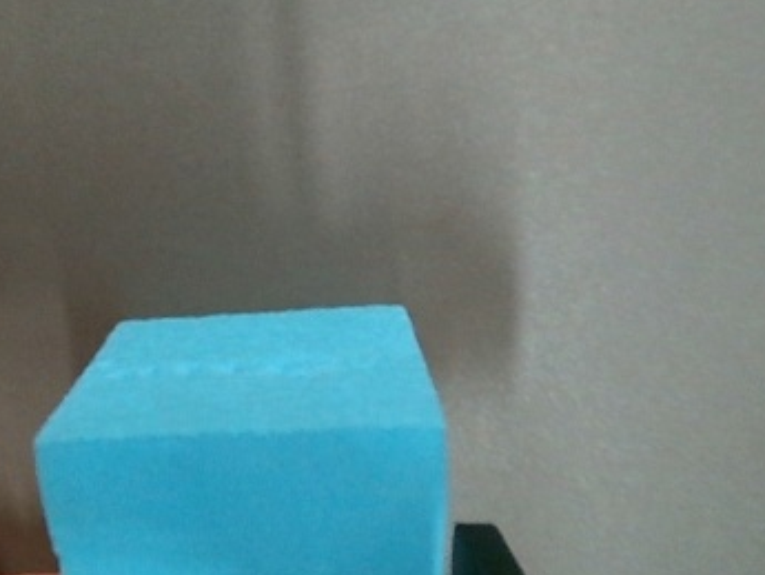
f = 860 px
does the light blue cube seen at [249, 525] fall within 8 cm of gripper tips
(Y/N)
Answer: Y
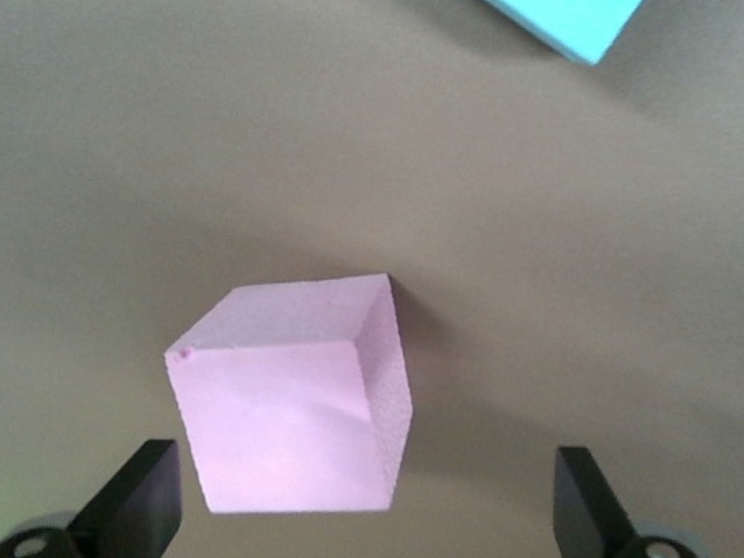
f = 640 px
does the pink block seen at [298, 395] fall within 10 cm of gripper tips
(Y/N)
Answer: Y
